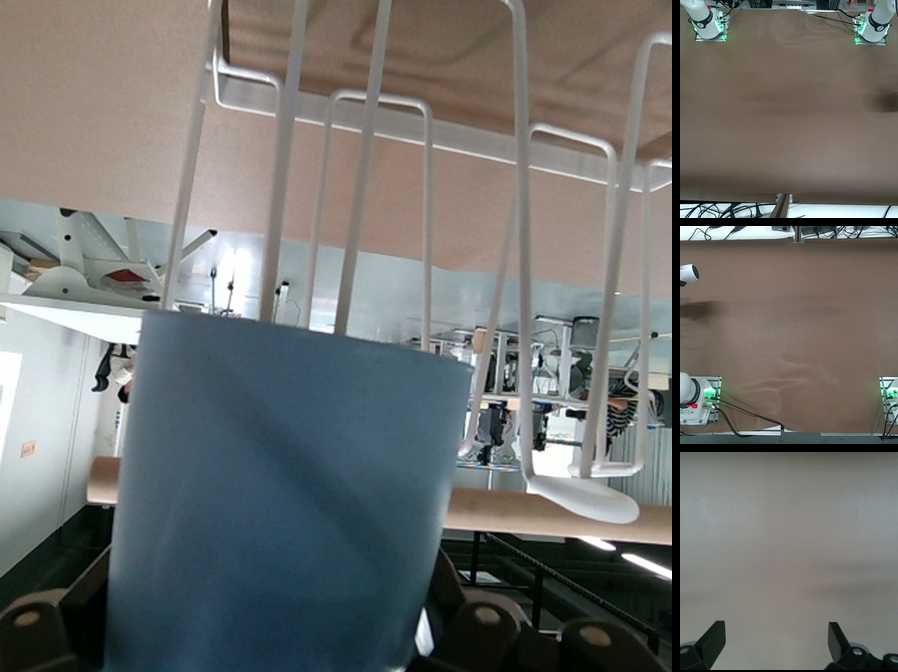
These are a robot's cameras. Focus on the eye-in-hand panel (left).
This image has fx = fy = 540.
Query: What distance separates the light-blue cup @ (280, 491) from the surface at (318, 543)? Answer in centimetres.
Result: 1.2cm
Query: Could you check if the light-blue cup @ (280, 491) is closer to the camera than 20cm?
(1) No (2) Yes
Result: (2)
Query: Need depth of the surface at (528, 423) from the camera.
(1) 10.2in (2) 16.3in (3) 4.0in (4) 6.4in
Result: (4)
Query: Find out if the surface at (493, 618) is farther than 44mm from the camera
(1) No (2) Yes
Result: (2)
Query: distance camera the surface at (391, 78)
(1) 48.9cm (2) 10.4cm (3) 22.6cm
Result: (3)
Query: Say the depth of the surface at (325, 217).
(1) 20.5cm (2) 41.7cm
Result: (2)
